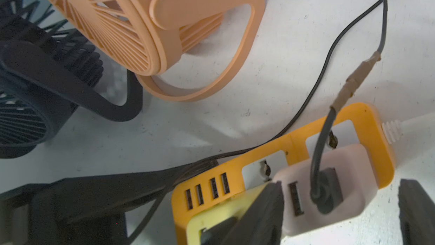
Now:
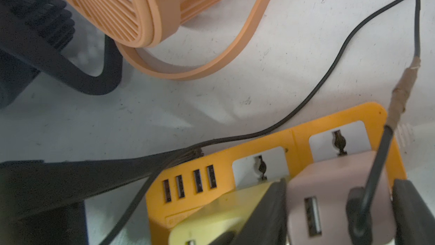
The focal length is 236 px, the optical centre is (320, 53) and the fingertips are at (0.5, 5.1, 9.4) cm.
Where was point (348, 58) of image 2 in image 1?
[334, 65]
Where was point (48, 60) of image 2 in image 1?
[83, 95]
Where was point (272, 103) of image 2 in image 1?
[268, 112]
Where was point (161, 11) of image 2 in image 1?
[163, 42]
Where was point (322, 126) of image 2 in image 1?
[316, 128]
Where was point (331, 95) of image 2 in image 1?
[322, 100]
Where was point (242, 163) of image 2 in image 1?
[250, 168]
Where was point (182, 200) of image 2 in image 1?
[202, 206]
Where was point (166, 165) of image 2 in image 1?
[186, 174]
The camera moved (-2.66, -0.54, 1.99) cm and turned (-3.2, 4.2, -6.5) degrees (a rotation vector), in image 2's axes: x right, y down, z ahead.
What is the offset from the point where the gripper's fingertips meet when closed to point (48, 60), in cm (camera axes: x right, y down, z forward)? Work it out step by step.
Same point in image 1: (83, 95)
Lens distortion: small
Corrected for the turn = (83, 95) rotated by (3.2, -4.2, 6.5) degrees = (44, 54)
Shift in y = 54 - 60 = -6 px, too small to triangulate
Estimated depth ≈ 15.2 cm
Right of the camera = (x - centre x) × depth / focal length = (48 - 320) × 15.2 / 236 = -17.5 cm
Down from the camera = (y - centre y) × depth / focal length = (60 - 53) × 15.2 / 236 = 0.5 cm
From the fingertips = (right, down, depth) - fingertips = (-17.5, 0.5, 15.2) - (0.5, 5.1, 9.4) = (-18.0, -4.6, 5.8) cm
Would closing now pinch that exact spot? no
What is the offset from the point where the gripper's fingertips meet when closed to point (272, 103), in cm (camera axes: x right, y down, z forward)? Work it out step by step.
Same point in image 1: (268, 112)
Lens distortion: small
Corrected for the turn = (268, 112) rotated by (3.2, -4.2, 6.5) degrees = (245, 92)
Shift in x = 245 - 272 = -27 px
Pixels from centre = 245 - 320 = -75 px
Depth = (focal length × move right - pixels from centre × move ahead) / shift = (236 × (-2.66) - (-75) × 1.99) / (-27) = (-627.76 - (-149.25)) / (-27) = -478.51 / (-27) = 17.7 cm
Right of the camera ≈ -3.7 cm
Down from the camera ≈ 3.5 cm
From the fingertips = (right, down, depth) - fingertips = (-3.7, 3.5, 17.7) - (0.5, 5.1, 9.4) = (-4.2, -1.6, 8.3) cm
Would closing now pinch that exact spot? no
